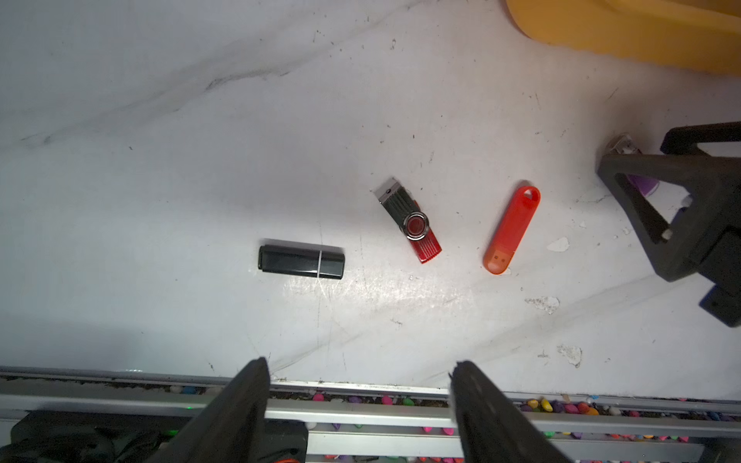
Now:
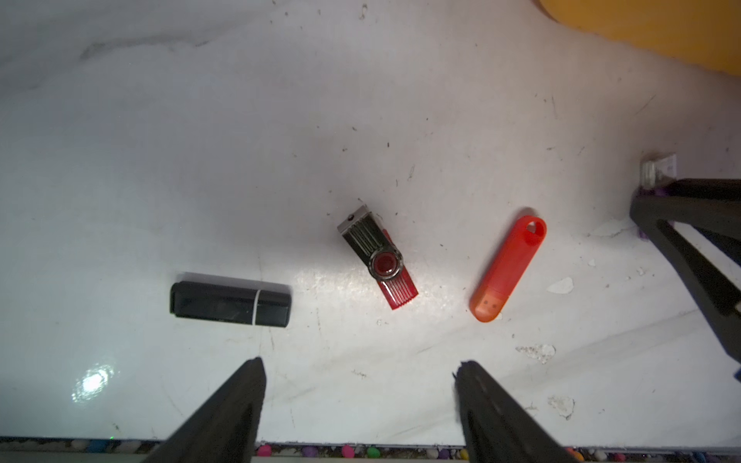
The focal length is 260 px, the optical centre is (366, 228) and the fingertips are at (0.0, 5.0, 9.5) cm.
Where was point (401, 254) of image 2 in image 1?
[428, 219]
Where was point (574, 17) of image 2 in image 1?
[545, 36]
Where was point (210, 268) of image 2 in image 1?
[284, 234]
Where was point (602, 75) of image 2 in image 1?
[573, 75]
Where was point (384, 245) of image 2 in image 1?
[414, 212]
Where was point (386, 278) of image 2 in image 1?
[416, 239]
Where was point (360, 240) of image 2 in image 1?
[396, 207]
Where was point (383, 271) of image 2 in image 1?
[414, 233]
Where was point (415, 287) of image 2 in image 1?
[439, 245]
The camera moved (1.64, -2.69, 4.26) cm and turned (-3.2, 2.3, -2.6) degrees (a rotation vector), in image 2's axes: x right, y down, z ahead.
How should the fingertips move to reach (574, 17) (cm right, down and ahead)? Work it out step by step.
Same point in image 1: (545, 36)
Lens distortion: small
With the camera's turn undone = (545, 36) rotated by (3.2, -2.3, 2.6) degrees = (546, 27)
Disparity in x = 546 - 574 = -28 px
Pixels from centre = 546 - 366 = 180 px
Depth = (focal length × move right - pixels from centre × move ahead) / disparity = (260 × 1.64 - 180 × 4.26) / (-28) = (426.4 - 766.8) / (-28) = -340.4 / (-28) = 12.2 cm
Right of the camera ≈ 9.8 cm
Down from the camera ≈ -9.3 cm
From the fingertips = (right, down, depth) - fingertips = (9.8, -9.3, 12.2) - (0.0, 5.0, 9.5) = (9.8, -14.3, 2.7) cm
Between the fingers? no
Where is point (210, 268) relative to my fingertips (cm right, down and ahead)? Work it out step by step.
Same point in image 1: (284, 234)
Lens distortion: small
With the camera's turn undone = (284, 234) rotated by (3.2, -2.3, 2.6) degrees = (272, 215)
Disparity in x = 272 - 210 = 62 px
Pixels from centre = 272 - 366 = -94 px
Depth = (focal length × move right - pixels from centre × move ahead) / disparity = (260 × 1.64 - (-94) × 4.26) / 62 = (426.4 - (-400.44)) / 62 = 826.84 / 62 = 13.3 cm
Right of the camera = (x - centre x) × depth / focal length = (210 - 366) × 13.3 / 260 = -8.0 cm
Down from the camera = (y - centre y) × depth / focal length = (268 - 228) × 13.3 / 260 = 2.0 cm
From the fingertips = (right, down, depth) - fingertips = (-8.0, 2.0, 13.3) - (0.0, 5.0, 9.5) = (-8.0, -3.0, 3.8) cm
Between the fingers? no
